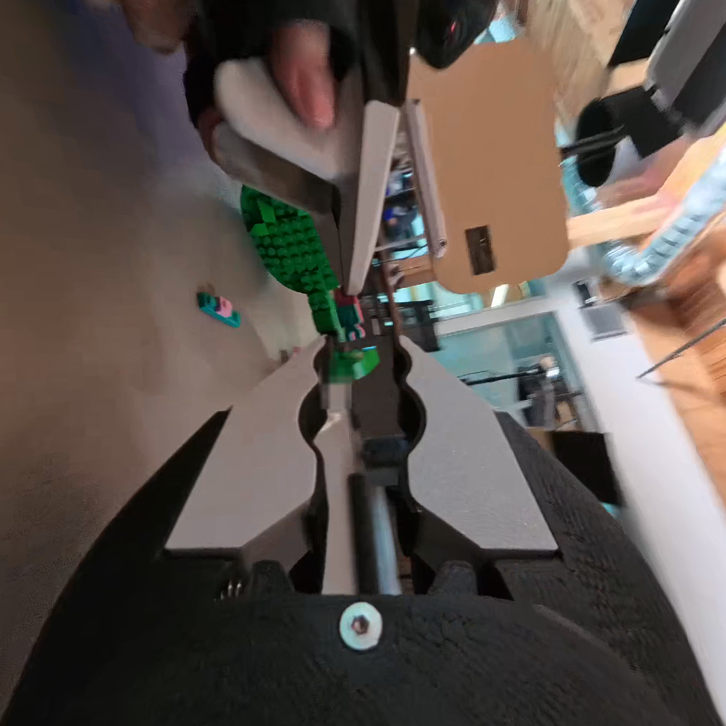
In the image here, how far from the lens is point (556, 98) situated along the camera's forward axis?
4.107m

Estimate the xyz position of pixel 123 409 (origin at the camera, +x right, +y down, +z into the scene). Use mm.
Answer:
(-76, 15, 116)

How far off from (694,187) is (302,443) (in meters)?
3.122

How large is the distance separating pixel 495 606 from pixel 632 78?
15.568 ft

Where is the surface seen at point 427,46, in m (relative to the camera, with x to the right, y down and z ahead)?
(0.034, -0.168, 0.200)

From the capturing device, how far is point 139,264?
5.43 inches

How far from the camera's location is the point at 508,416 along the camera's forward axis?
9.4 centimetres

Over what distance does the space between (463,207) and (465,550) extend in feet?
1.864

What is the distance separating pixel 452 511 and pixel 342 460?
0.321 m

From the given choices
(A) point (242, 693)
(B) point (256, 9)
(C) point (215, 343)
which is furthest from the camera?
(C) point (215, 343)

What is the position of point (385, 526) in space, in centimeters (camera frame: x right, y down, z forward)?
(3.2, 24.1, 53.0)

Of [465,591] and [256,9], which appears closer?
[465,591]

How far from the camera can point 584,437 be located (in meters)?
1.389

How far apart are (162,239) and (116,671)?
0.152 metres

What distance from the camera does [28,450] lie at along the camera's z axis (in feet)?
0.282

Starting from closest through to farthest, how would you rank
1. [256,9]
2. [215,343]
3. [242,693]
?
[242,693]
[256,9]
[215,343]

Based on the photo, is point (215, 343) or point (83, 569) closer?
point (83, 569)

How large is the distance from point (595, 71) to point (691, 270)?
258.0 centimetres

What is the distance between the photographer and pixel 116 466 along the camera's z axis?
108mm

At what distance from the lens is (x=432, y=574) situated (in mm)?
2294

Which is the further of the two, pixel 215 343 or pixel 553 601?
pixel 215 343

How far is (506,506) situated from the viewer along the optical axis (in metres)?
0.070

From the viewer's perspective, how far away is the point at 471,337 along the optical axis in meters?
4.236
